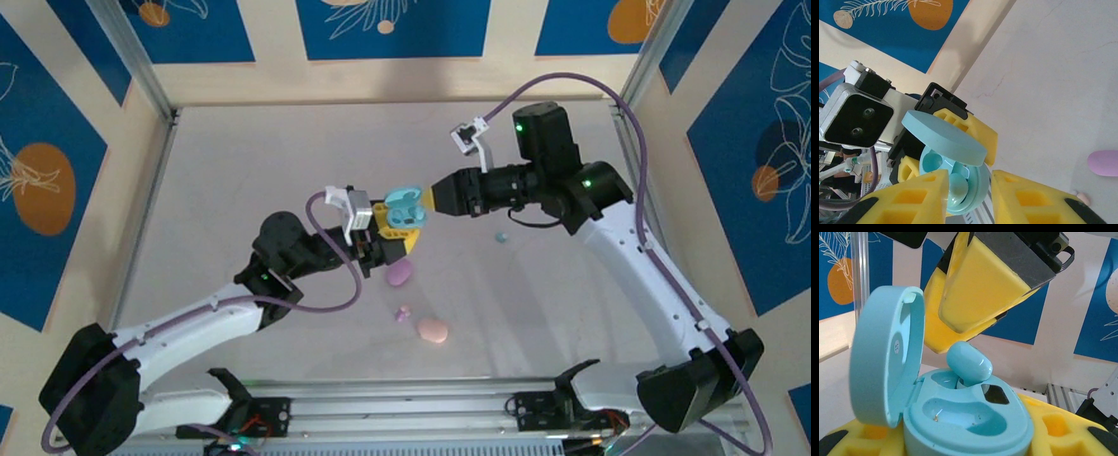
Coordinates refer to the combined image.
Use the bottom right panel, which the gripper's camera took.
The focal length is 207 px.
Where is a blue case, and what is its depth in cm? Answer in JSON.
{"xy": [969, 425], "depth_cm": 7.6}
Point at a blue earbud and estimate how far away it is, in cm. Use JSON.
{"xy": [970, 361], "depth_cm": 9.7}
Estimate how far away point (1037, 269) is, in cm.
10.4
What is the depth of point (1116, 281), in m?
0.564
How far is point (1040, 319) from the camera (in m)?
0.646
